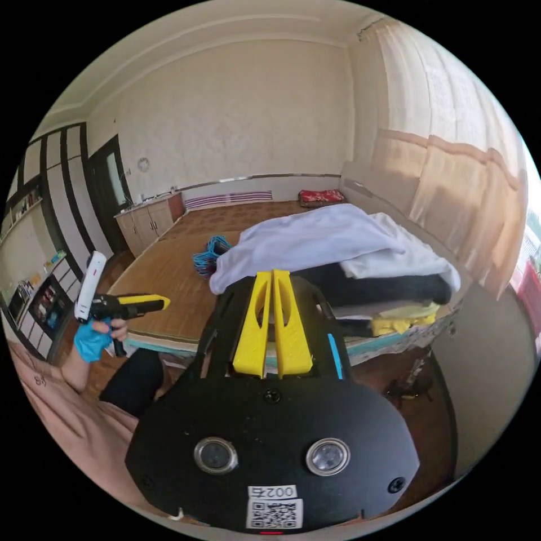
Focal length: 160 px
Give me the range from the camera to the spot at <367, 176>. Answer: 131.9 centimeters
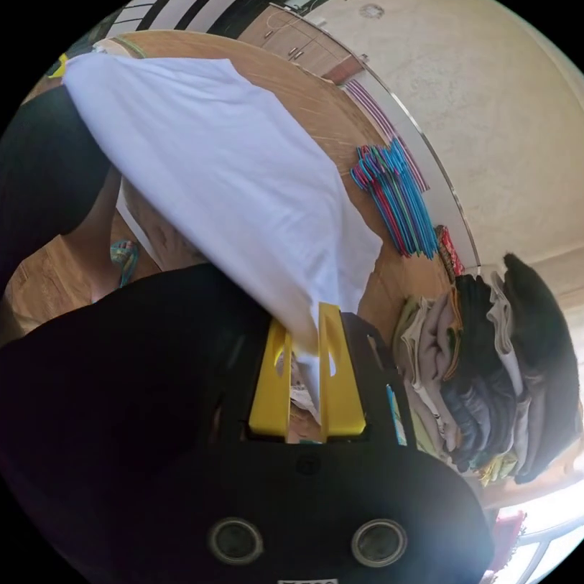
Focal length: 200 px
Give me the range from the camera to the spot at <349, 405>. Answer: 6.2 centimeters
